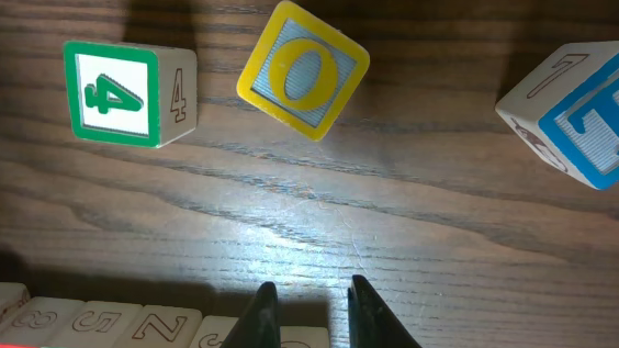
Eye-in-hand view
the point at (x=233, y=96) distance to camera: 5.3 inches.
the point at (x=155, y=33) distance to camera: 5.1 inches.
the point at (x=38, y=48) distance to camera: 5.3 inches.
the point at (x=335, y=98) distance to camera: 4.0 inches.
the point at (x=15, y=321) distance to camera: 6.2 inches.
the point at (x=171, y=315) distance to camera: 6.4 inches.
